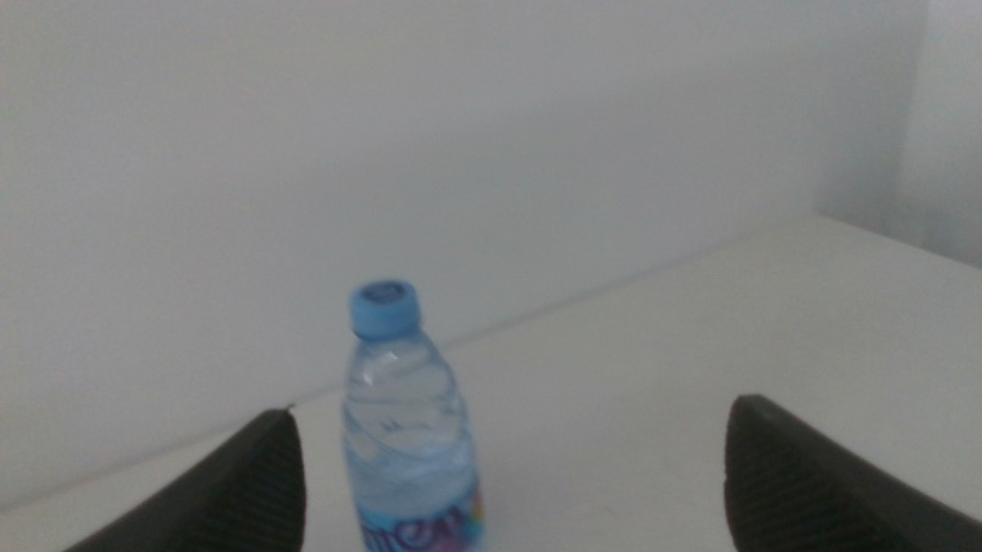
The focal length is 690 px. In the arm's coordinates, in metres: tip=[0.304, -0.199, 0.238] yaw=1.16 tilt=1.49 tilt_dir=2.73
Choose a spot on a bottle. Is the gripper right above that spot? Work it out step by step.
Bottle: at (410, 459)
Spot straight below the gripper: below the image
Gap right in the image: about -0.048 m
Gap up in the image: about 0.166 m
Image right, in the arm's axes = (cos(yaw), sin(yaw)) = (cos(1.16), sin(1.16)) = (0.399, 0.917)
Image up, in the arm's axes = (-sin(yaw), cos(yaw)) = (-0.917, 0.399)
Move = gap right * image right + gap up * image up = -0.048 * (0.399, 0.917) + 0.166 * (-0.917, 0.399) = (-0.171, 0.022) m
Goal = tip + move = (0.304, -0.199) + (-0.171, 0.022) = (0.133, -0.177) m
Length of the move = sqrt((-0.171)^2 + 0.022^2) = 0.172 m
Lined up (within 0.02 m)? 0.172 >= 0.02, so no
